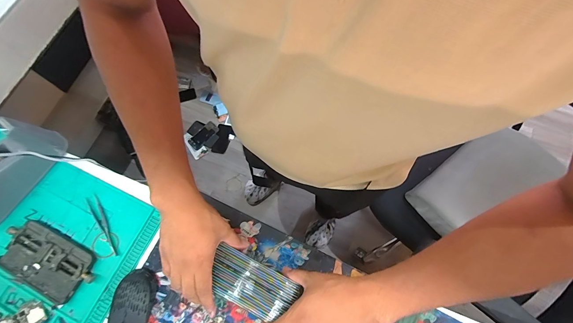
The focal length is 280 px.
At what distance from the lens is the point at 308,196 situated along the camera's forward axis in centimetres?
125.9

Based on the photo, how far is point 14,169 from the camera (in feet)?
1.62

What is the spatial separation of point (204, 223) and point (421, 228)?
57.0 centimetres

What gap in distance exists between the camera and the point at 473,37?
5.35 inches

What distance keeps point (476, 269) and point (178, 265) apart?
0.35 meters

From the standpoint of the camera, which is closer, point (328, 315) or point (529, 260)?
point (529, 260)

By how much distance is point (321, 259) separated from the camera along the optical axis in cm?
48.5

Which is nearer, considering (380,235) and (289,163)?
(289,163)

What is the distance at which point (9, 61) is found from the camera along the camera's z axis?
0.70m

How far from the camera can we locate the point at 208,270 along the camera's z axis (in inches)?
15.15

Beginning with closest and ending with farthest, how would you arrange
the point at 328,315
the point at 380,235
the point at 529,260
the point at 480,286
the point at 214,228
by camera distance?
the point at 529,260 < the point at 480,286 < the point at 328,315 < the point at 214,228 < the point at 380,235

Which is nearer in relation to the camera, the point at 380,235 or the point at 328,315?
the point at 328,315

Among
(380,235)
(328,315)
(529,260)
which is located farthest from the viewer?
(380,235)

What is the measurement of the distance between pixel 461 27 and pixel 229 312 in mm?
491

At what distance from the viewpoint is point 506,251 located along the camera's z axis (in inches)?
10.11

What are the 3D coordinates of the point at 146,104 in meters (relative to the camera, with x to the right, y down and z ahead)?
(-0.161, -0.066, 0.318)

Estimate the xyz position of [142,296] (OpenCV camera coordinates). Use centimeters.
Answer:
(-23.3, 21.8, 44.7)

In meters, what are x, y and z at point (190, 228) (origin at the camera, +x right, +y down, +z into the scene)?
(-0.128, 0.089, 0.368)

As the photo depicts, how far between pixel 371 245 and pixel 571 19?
3.647 ft

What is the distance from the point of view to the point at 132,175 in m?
1.33

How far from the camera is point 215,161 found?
4.345 feet

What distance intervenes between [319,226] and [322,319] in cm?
84.5

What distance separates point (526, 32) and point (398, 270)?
268 millimetres
